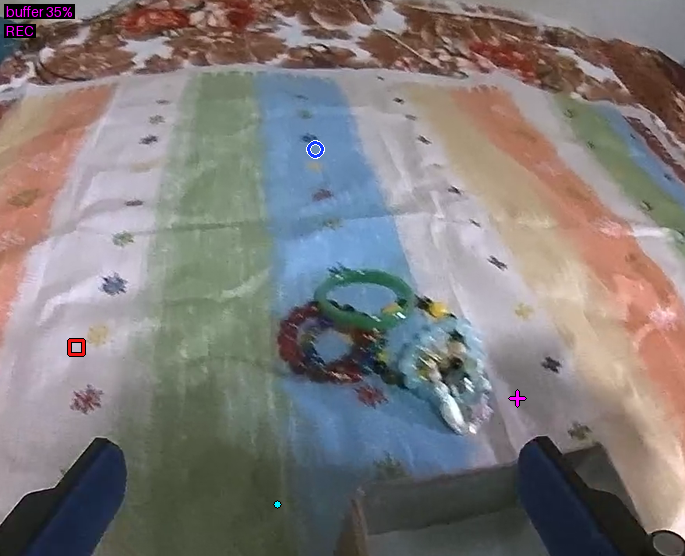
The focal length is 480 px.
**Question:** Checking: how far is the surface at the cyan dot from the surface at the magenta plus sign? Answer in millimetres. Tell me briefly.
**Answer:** Around 181 millimeters.

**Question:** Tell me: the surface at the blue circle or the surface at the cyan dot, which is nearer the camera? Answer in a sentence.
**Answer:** It looks like the surface at the cyan dot is nearer.

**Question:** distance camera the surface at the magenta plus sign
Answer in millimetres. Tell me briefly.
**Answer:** Estimated at 316 millimeters.

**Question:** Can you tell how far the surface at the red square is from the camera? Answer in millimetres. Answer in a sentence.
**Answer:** The surface at the red square sits about 301 millimeters away.

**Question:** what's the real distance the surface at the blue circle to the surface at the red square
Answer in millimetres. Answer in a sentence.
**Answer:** That's roughly 343 millimeters.

